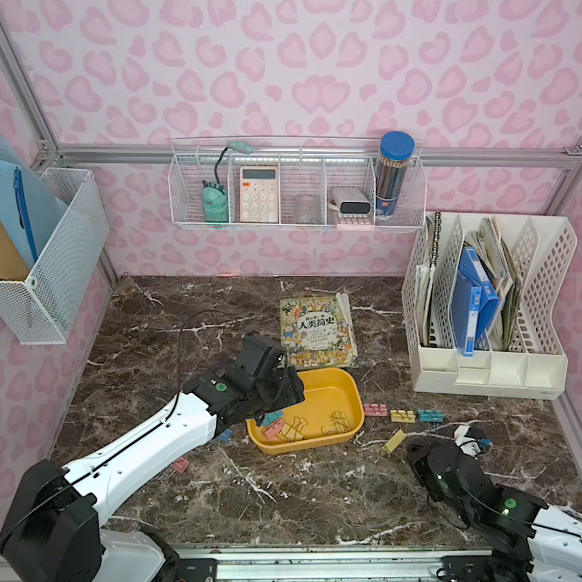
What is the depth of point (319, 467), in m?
0.883
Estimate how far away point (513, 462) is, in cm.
88.4
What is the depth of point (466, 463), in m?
0.626
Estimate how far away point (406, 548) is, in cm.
79.6
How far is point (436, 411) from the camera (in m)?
0.957
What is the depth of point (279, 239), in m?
1.180
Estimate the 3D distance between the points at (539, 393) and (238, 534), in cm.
71.8
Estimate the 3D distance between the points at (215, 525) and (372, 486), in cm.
31.7
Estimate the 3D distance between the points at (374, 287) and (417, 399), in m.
0.363
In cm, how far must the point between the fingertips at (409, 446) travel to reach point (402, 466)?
5.6
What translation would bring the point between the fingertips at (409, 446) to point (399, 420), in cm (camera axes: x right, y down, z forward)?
-0.2, -3.2, 7.5
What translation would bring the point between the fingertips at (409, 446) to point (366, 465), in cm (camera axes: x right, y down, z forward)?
-8.1, 4.9, 2.9
